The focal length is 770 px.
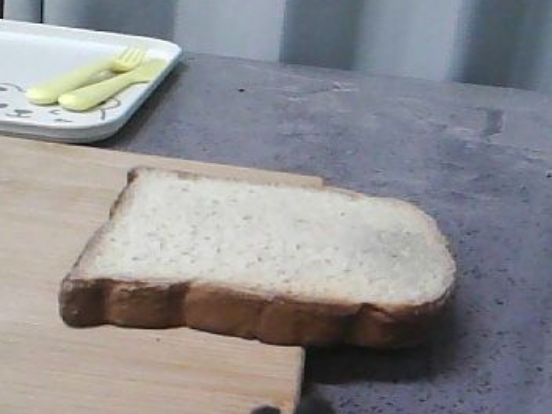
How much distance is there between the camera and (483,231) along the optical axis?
0.410 meters

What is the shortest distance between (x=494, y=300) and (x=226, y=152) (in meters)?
0.211

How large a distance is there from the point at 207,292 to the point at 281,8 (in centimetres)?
51.7

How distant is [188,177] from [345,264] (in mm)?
97

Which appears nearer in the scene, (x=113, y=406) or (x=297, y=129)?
(x=113, y=406)

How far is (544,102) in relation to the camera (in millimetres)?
688

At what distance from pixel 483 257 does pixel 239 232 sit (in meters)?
0.140

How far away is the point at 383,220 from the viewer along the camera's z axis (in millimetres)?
326

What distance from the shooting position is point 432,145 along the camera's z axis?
544mm

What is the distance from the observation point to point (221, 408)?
8.96 inches

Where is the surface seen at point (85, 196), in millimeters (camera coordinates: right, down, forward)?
(-89, -5, 362)

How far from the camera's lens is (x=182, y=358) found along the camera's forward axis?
0.820ft

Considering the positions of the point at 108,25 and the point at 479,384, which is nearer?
the point at 479,384

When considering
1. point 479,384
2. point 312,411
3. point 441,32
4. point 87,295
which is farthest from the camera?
point 441,32

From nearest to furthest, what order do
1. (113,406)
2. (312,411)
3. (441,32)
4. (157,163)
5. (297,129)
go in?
(312,411) → (113,406) → (157,163) → (297,129) → (441,32)

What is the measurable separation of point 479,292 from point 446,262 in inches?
2.28

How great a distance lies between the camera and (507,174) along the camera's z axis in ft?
1.636

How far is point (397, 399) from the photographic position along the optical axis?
0.869 ft

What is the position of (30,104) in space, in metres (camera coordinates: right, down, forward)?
(-0.164, -0.068, 0.526)

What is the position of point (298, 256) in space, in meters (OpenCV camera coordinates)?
(0.009, 0.019, 0.288)

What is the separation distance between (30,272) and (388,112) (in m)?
0.384

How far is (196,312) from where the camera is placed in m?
0.264

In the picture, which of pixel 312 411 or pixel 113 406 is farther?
pixel 113 406
